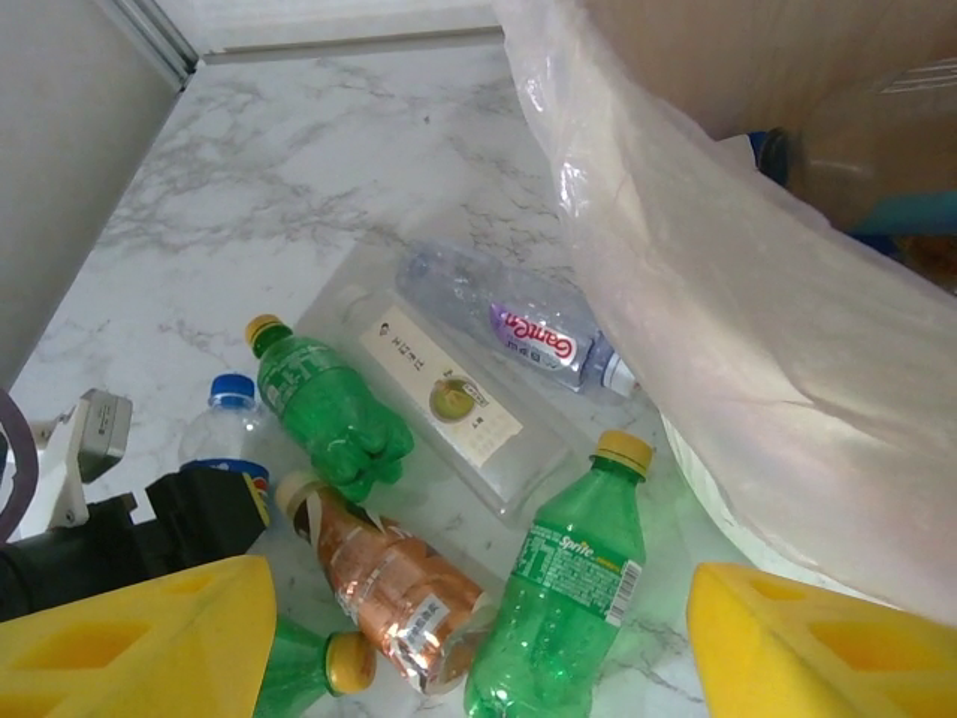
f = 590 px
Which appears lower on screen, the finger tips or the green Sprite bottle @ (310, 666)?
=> In the image, the green Sprite bottle @ (310, 666) appears lower than the finger tips.
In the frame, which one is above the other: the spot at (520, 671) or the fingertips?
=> The fingertips appear above the spot at (520, 671) in the frame.
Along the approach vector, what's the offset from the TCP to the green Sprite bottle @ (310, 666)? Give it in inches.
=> Still 5.9 in.
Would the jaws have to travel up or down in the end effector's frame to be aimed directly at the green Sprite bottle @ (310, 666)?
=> You'd move down.
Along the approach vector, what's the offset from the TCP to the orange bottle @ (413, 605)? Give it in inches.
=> Still 5.8 in.
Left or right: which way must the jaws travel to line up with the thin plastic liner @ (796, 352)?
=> My answer: right.
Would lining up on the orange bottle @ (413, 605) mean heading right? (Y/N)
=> N
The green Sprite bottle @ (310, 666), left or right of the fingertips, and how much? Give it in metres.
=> Looks like 0.093 m left.
